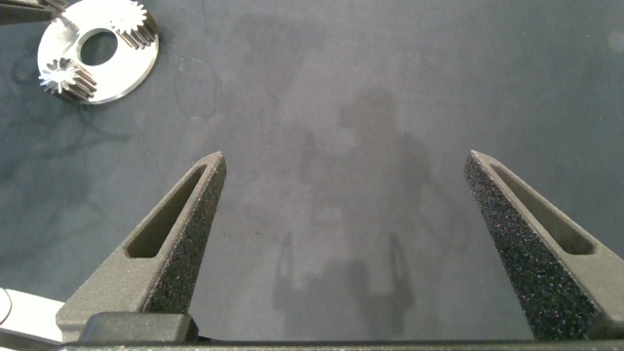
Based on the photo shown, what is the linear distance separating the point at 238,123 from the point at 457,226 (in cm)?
24.9

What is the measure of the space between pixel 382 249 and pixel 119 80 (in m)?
0.34

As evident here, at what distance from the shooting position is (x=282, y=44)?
1.186 feet

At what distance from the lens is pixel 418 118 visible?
33.4cm

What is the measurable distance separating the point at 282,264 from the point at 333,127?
0.15 meters

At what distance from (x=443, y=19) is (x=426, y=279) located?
0.29m

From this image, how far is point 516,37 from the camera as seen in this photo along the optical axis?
350 millimetres

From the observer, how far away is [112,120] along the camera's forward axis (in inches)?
13.87

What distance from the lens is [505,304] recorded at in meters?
0.29

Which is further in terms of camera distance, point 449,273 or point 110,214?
point 110,214

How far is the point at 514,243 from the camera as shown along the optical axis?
94 millimetres

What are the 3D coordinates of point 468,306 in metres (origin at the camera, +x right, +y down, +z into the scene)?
(0.141, 0.121, 0.292)

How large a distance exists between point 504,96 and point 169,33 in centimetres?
38.6

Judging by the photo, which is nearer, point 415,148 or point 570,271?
point 570,271

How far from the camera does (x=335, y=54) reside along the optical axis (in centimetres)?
35.5

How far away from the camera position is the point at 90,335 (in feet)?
0.20

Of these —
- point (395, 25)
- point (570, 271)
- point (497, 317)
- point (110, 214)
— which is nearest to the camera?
point (570, 271)

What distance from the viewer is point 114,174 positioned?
33.8cm

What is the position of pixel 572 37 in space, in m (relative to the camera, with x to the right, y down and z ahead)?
(0.283, -0.153, 0.347)

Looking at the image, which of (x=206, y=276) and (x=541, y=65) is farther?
(x=541, y=65)

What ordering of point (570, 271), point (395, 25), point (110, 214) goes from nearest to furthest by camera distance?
point (570, 271) → point (110, 214) → point (395, 25)

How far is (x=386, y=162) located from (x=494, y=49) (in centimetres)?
17.9

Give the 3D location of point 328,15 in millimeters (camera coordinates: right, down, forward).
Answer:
(14, -187, 367)
